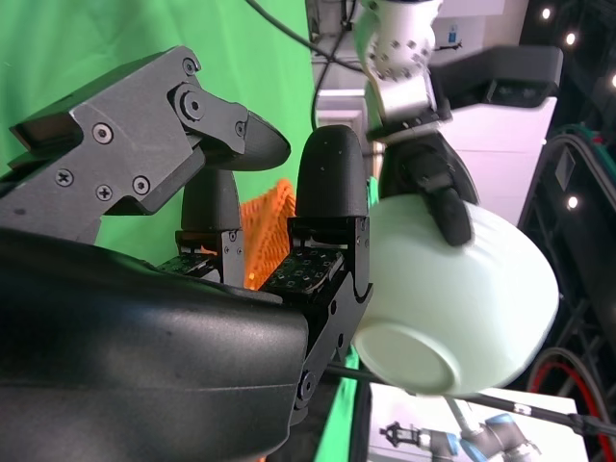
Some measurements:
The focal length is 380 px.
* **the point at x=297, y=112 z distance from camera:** 73.3cm
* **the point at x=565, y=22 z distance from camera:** 477.0cm
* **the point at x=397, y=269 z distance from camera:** 30.1cm
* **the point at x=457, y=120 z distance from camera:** 240.2cm
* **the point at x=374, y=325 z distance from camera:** 30.9cm
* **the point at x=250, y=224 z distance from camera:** 34.8cm
